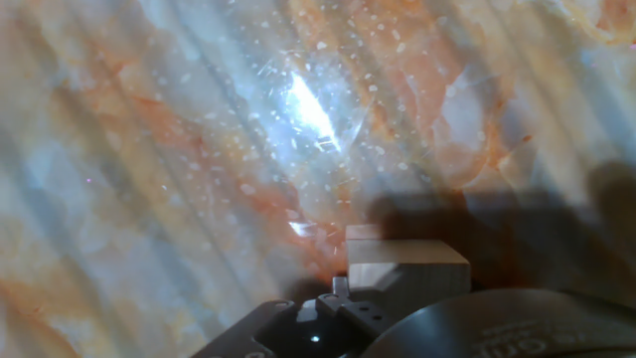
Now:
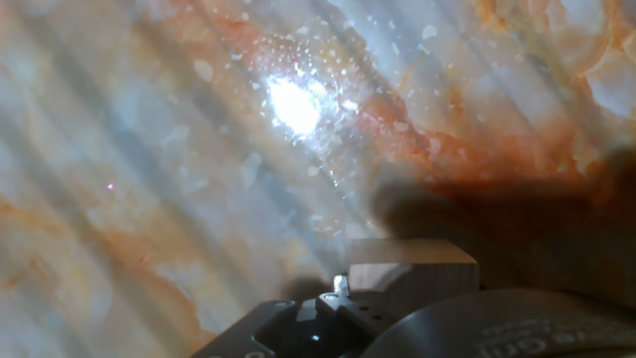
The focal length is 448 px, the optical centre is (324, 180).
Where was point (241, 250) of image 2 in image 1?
[131, 312]
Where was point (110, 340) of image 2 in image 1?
out of view
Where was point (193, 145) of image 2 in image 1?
[96, 209]
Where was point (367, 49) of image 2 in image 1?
[268, 140]
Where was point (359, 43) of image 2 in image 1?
[261, 133]
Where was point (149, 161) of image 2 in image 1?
[54, 219]
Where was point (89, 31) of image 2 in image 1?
[12, 92]
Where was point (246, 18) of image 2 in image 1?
[159, 98]
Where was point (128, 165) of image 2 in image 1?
[34, 220]
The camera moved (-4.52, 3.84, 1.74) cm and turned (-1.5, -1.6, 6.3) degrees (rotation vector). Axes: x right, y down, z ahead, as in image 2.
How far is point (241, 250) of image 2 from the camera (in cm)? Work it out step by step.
In image 1: (131, 312)
Lens distortion: small
Without the rotation = (131, 312) rotated by (1.5, 1.6, -6.3) degrees = (162, 317)
Parallax in x = 162 - 241 = -79 px
Pixels from centre = 162 - 324 = -162 px
Depth = (focal length * move right - pixels from centre * move ahead) / parallax = (448 * (-4.52) - (-162) * 1.74) / (-79) = (-2024.96 - (-281.88)) / (-79) = -1743.08 / (-79) = 22.1 cm
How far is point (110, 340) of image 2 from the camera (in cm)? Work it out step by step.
In image 1: out of view, so can't triangulate
Estimated depth: about 23.1 cm
